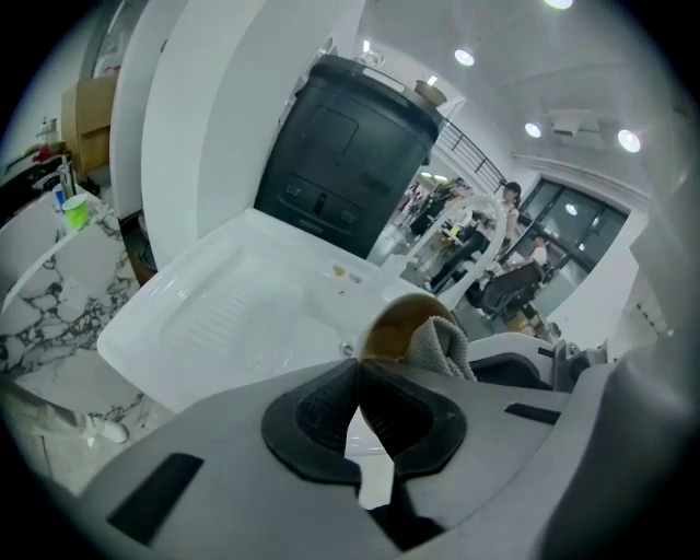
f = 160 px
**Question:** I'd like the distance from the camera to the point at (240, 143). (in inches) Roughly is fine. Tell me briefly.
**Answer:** From the lens, the point at (240, 143) is about 10 in away.

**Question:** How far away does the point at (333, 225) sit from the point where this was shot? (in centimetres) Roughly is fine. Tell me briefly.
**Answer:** Along the camera's viewing axis, the point at (333, 225) is 65 cm out.

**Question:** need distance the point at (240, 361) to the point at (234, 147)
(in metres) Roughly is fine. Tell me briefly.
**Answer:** The distance of the point at (240, 361) from the point at (234, 147) is about 0.41 m.

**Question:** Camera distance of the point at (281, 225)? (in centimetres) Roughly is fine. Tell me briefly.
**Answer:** In camera coordinates, the point at (281, 225) has a depth of 45 cm.

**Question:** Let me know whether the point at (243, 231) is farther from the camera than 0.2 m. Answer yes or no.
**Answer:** yes

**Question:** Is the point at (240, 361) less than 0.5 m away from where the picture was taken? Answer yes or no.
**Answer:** yes

